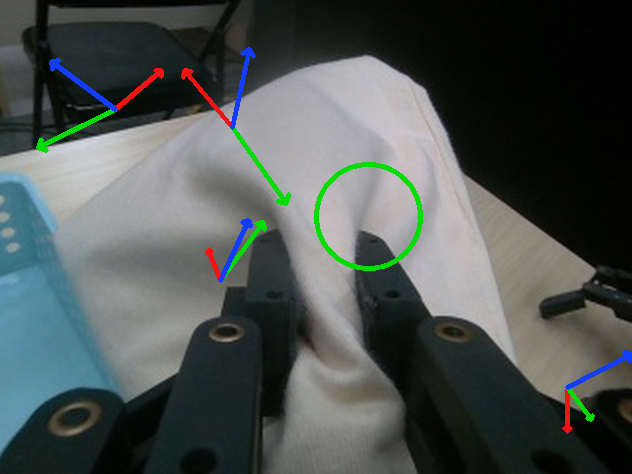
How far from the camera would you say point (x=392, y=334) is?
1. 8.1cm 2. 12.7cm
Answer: 1. 8.1cm
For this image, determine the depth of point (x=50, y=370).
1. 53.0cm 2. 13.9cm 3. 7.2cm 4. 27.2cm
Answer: 4. 27.2cm
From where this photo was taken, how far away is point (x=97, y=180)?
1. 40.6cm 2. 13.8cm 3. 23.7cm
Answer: 1. 40.6cm
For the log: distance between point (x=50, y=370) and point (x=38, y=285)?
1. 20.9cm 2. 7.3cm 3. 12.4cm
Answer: 2. 7.3cm
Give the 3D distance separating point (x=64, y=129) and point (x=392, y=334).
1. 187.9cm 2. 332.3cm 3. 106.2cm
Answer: 3. 106.2cm
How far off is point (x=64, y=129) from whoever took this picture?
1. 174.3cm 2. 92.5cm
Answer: 2. 92.5cm
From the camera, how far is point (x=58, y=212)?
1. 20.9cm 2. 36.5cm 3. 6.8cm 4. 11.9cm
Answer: 2. 36.5cm
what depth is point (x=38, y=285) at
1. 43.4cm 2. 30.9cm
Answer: 2. 30.9cm
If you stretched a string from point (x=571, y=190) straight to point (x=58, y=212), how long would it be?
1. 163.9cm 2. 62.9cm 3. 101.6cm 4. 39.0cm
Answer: 3. 101.6cm
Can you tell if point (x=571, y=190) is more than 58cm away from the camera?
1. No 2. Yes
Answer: 2. Yes
